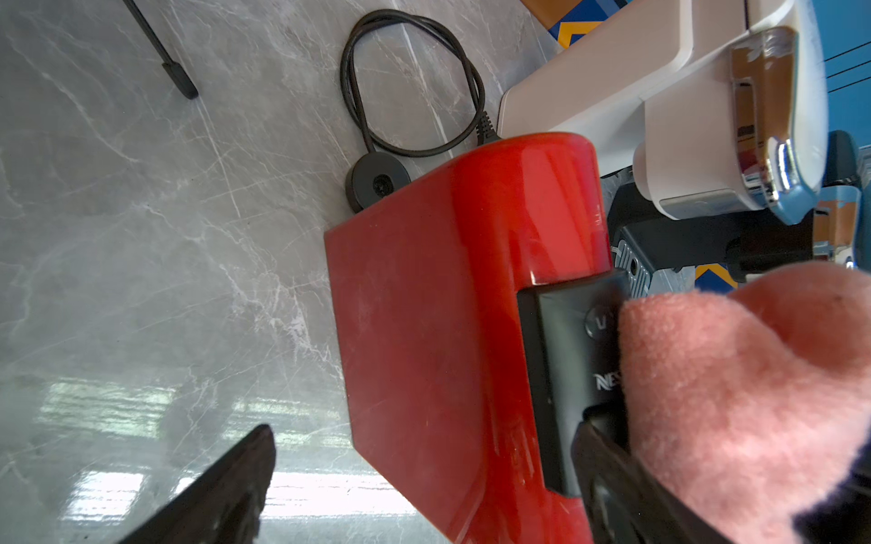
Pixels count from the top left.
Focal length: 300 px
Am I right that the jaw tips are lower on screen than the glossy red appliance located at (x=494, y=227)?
Yes.
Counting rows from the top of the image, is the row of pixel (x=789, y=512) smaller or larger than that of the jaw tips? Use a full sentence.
The row number is larger for pixel (x=789, y=512).
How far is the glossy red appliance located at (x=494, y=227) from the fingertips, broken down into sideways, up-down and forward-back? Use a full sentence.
The end effector reaches the glossy red appliance located at (x=494, y=227) with its fingertips after moving 2.7 centimetres to the right, 4.7 centimetres up and 5.2 centimetres forward.
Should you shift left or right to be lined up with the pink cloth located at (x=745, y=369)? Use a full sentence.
Compared with the jaws, the pink cloth located at (x=745, y=369) is off to the right.
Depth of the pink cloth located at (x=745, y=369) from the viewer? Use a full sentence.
The depth of the pink cloth located at (x=745, y=369) is 8.9 centimetres.
